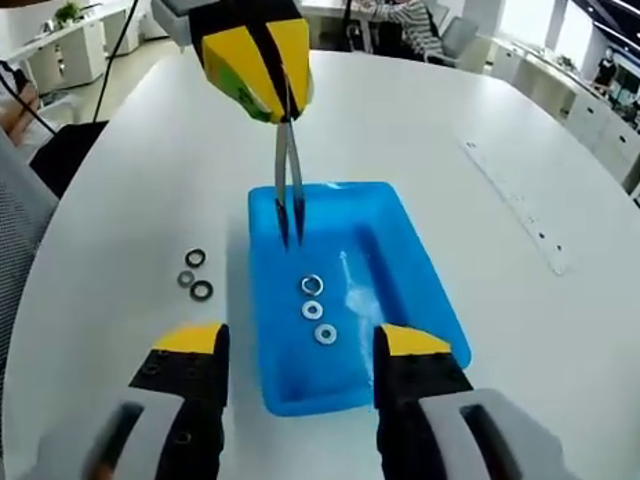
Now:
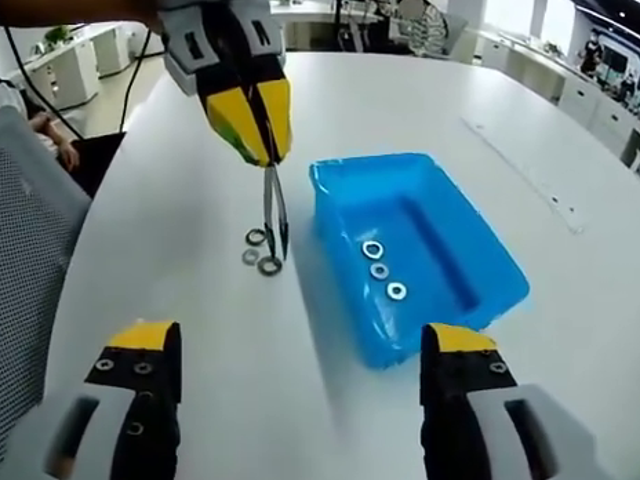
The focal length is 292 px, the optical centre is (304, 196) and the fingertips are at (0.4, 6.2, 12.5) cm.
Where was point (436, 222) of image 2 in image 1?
[389, 258]
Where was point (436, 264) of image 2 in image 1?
[380, 307]
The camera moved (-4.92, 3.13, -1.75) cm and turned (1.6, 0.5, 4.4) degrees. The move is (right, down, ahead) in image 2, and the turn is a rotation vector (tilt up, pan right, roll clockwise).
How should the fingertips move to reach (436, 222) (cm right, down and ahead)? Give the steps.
Same point in image 1: (389, 258)
Lens distortion: too large to triangulate
Depth ≈ 25.4 cm
Right of the camera ≈ 12.4 cm
Down from the camera ≈ 2.4 cm
From the fingertips = (right, down, depth) − fingertips = (12.4, 2.4, 25.4) − (0.4, 6.2, 12.5) = (12.0, -3.8, 12.9) cm
Between the fingers? no
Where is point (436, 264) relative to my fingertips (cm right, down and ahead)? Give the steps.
Same point in image 1: (380, 307)
Lens distortion: too large to triangulate
Depth ≈ 23.1 cm
Right of the camera ≈ 11.5 cm
Down from the camera ≈ 5.9 cm
From the fingertips = (right, down, depth) − fingertips = (11.5, 5.9, 23.1) − (0.4, 6.2, 12.5) = (11.1, -0.3, 10.6) cm
Between the fingers? no
